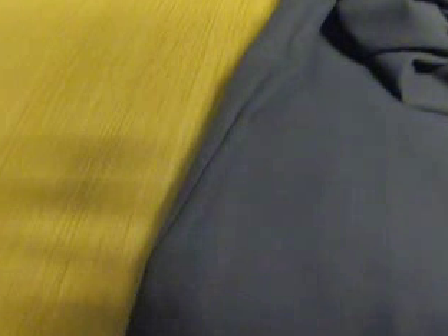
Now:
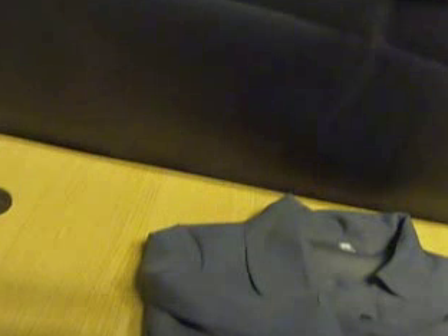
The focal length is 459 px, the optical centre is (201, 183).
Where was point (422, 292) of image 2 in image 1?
out of view
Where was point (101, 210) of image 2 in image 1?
out of view
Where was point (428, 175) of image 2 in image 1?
out of view
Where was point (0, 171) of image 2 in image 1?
out of view
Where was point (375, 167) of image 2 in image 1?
out of view
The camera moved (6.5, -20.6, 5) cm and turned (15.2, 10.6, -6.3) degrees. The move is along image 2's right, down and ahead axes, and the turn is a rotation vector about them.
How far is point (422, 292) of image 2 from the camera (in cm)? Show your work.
Same point in image 1: out of view, so can't triangulate
Estimated depth ~ 44.7 cm
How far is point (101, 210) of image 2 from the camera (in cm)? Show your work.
Same point in image 1: out of view, so can't triangulate
Estimated depth ~ 47.8 cm
